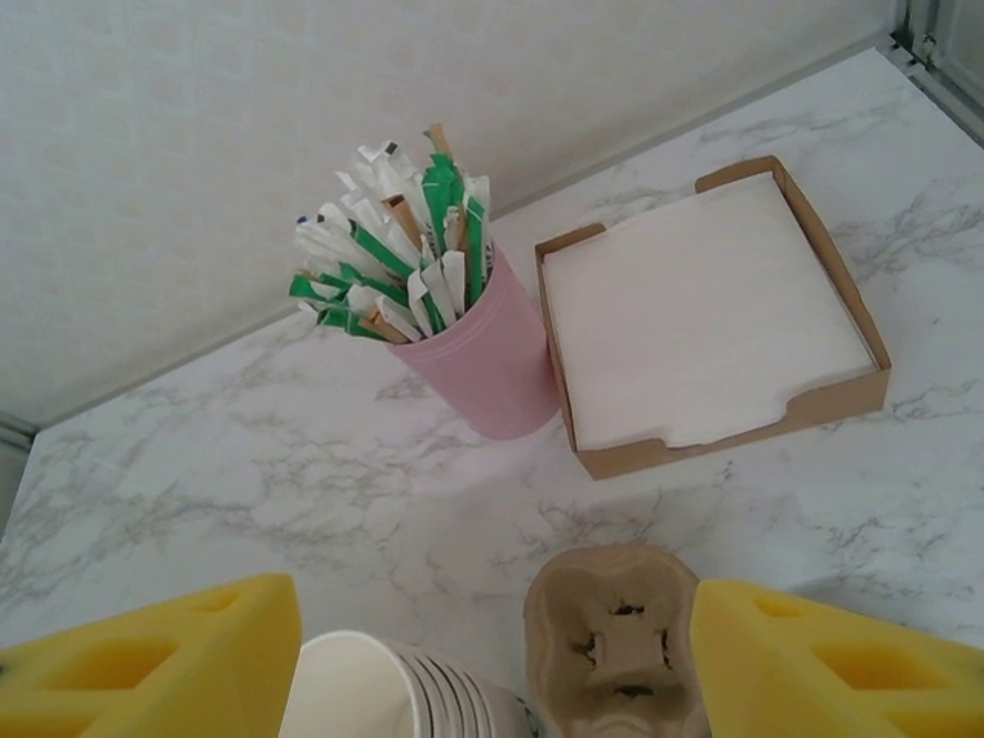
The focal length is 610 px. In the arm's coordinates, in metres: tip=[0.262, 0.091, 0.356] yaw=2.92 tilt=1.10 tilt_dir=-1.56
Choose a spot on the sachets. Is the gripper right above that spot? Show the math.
Sachets: pixel (392, 231)
Going straight down, the gripper lands at: (738, 733)
Error right in the image ≈ -0.119 m
Error up in the image ≈ 0.247 m
Image right, in the arm's axes = (cos(yaw), sin(yaw)) = (cos(2.92), sin(2.92)) = (-0.976, 0.220)
Image up, in the arm's axes = (-sin(yaw), cos(yaw)) = (-0.220, -0.976)
Move = error right · image right + error up · image up = -0.119 · (-0.976, 0.220) + 0.247 · (-0.220, -0.976) = (0.062, -0.267) m
Target = tip + move = (0.262, 0.091) + (0.062, -0.267) = (0.324, -0.176) m
Length of the move = √(0.062² + (-0.267)²) = 0.274 m
Lined up (within 0.02 m)? 0.274 ≥ 0.02, so no
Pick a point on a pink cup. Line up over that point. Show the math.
Pink cup: pixel (485, 362)
Going straight down, the gripper lands at: (738, 733)
Error right in the image ≈ -0.113 m
Error up in the image ≈ 0.224 m
Image right, in the arm's axes = (cos(yaw), sin(yaw)) = (cos(2.92), sin(2.92)) = (-0.976, 0.220)
Image up, in the arm's axes = (-sin(yaw), cos(yaw)) = (-0.220, -0.976)
Move = error right · image right + error up · image up = -0.113 · (-0.976, 0.220) + 0.224 · (-0.220, -0.976) = (0.061, -0.243) m
Target = tip + move = (0.262, 0.091) + (0.061, -0.243) = (0.323, -0.152) m
Length of the move = √(0.061² + (-0.243)²) = 0.251 m
Lined up to begin with (within 0.02 m)? 0.251 ≥ 0.02, so no
